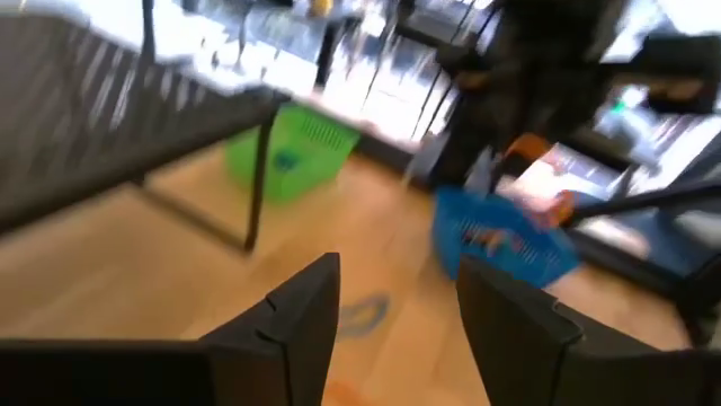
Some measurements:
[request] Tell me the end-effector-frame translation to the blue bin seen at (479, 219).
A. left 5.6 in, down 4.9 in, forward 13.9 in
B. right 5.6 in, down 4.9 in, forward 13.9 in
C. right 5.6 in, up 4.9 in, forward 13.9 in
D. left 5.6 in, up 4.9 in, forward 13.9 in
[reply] B. right 5.6 in, down 4.9 in, forward 13.9 in
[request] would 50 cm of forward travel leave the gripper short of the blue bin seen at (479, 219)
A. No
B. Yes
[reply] A. No
